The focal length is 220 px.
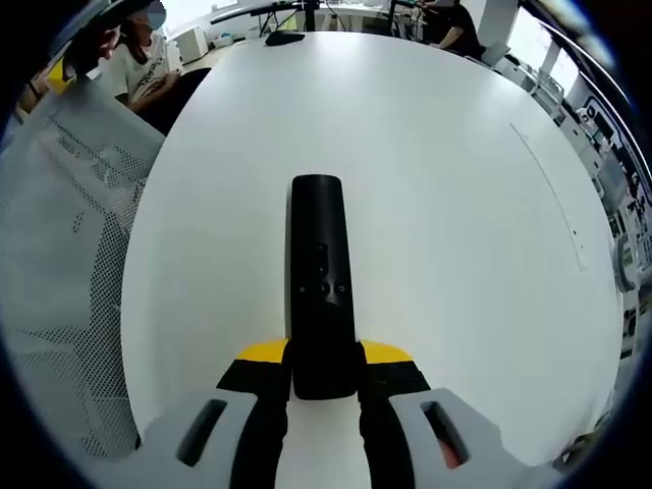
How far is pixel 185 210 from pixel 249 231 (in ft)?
0.23

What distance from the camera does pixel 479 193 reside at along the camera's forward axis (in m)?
0.17

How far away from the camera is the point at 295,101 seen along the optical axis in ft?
0.70

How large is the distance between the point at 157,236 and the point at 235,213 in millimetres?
81

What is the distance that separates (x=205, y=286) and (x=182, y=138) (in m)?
0.20

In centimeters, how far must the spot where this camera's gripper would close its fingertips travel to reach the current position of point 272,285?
5.4

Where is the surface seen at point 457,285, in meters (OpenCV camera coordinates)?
(0.098, 0.030, 0.133)

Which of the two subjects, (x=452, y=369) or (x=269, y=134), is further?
(x=269, y=134)

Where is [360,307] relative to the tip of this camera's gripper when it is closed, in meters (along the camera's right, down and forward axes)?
(0.011, -0.016, 0.002)

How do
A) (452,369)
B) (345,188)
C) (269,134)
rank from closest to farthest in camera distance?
1. (452,369)
2. (345,188)
3. (269,134)

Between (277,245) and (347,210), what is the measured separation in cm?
5.6

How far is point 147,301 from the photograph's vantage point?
12.6 centimetres

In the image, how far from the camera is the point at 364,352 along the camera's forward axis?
0.09m

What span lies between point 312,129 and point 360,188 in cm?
8.5

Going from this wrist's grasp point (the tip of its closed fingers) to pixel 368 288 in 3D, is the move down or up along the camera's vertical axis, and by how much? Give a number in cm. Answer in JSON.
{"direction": "up", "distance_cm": 2.7}

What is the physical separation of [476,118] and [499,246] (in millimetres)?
221

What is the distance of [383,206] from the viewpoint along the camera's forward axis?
0.517ft

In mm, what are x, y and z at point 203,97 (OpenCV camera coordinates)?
(-191, -232, 239)

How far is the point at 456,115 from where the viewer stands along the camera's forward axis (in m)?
0.22

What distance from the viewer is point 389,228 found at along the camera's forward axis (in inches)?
5.91

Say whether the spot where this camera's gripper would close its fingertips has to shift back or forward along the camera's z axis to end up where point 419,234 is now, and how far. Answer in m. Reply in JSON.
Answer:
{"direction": "forward", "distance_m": 0.021}

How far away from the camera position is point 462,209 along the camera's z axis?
158 millimetres

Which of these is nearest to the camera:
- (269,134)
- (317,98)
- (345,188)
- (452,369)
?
(452,369)

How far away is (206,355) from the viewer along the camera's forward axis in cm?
11.5

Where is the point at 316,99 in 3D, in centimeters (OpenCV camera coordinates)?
(-1.0, -17.4, 21.6)

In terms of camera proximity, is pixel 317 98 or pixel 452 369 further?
pixel 317 98

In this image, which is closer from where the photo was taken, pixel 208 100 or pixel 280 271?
pixel 280 271
